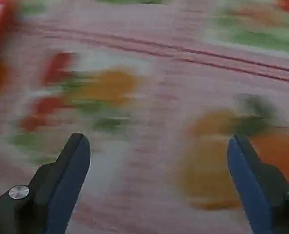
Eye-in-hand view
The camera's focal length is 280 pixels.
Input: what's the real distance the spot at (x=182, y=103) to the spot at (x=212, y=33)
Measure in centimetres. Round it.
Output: 6 cm
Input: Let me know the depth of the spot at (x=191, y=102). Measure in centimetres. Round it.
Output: 17 cm
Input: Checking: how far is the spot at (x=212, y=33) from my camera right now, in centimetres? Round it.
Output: 19 cm
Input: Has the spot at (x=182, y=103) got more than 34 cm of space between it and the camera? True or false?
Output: False
